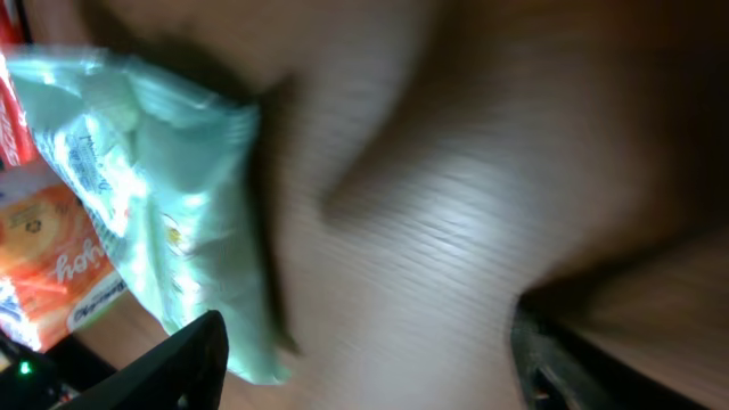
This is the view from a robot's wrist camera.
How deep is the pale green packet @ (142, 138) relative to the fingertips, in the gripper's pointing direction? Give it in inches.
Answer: Roughly 0.8 in
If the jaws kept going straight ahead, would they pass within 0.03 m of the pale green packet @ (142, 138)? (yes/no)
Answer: No
